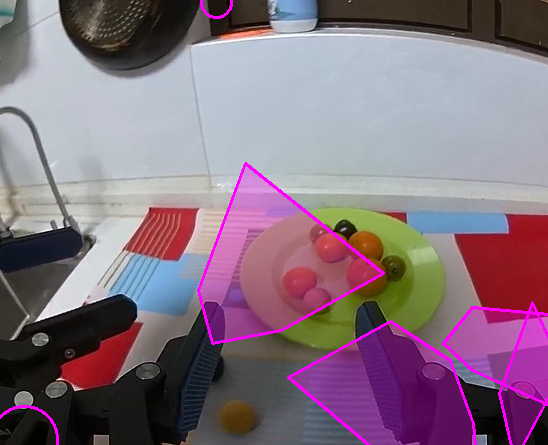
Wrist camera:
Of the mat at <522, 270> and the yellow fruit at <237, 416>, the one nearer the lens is the yellow fruit.
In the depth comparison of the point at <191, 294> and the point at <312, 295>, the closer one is the point at <312, 295>.
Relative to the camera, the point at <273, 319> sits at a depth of 28.9 centimeters.
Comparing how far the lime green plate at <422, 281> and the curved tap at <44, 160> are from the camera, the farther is the curved tap.
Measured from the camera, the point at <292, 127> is 39.7 centimeters away.
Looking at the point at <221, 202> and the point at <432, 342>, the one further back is the point at <221, 202>.
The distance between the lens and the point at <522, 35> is 30.5 centimeters.
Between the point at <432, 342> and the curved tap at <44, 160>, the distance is 52.6 centimeters.
